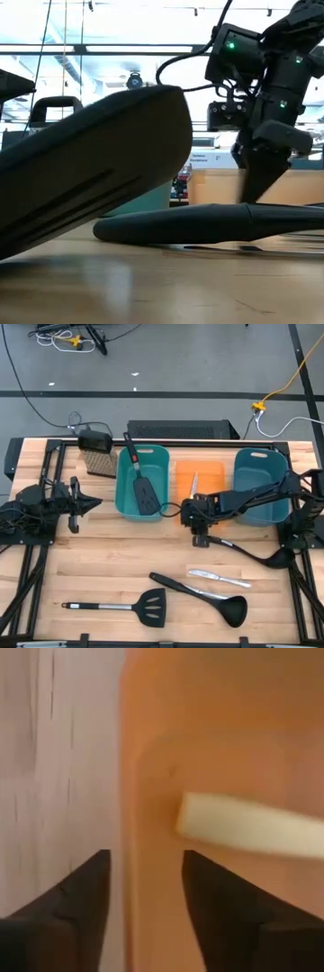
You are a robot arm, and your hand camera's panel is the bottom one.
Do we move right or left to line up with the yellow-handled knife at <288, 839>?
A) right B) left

A

